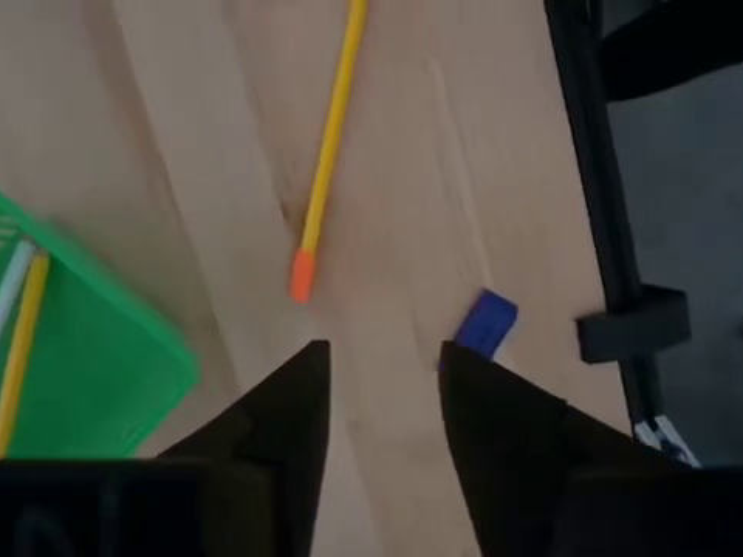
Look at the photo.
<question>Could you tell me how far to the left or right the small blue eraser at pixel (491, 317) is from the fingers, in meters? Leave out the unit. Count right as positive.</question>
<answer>+0.062</answer>
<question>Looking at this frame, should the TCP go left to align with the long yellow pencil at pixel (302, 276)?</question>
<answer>yes</answer>
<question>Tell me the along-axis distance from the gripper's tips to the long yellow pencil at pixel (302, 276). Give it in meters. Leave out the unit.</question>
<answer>0.131</answer>
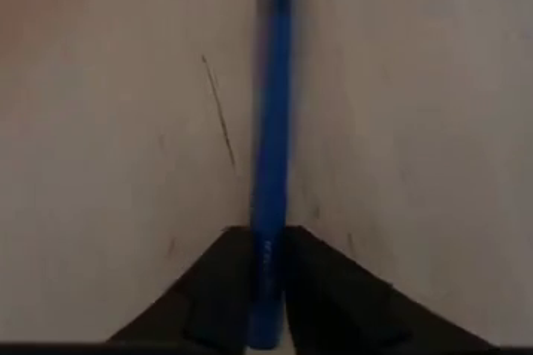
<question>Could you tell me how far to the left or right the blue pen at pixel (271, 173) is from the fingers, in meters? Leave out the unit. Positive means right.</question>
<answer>-0.003</answer>
